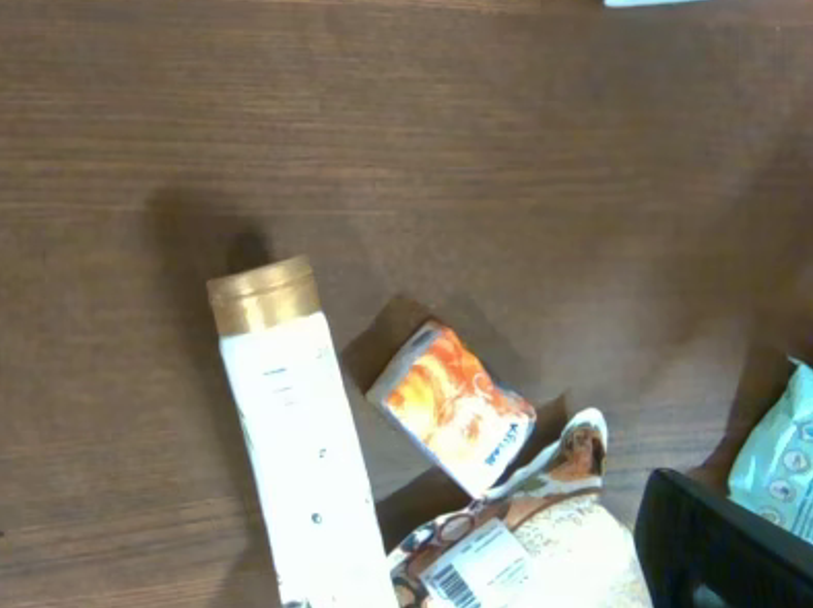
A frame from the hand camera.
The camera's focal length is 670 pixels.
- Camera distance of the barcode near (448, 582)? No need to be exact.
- 32cm
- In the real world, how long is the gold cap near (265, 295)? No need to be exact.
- 4cm
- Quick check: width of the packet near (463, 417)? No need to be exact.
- 5cm
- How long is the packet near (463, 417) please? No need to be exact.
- 8cm
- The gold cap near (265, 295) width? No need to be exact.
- 3cm
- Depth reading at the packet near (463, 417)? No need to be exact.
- 32cm
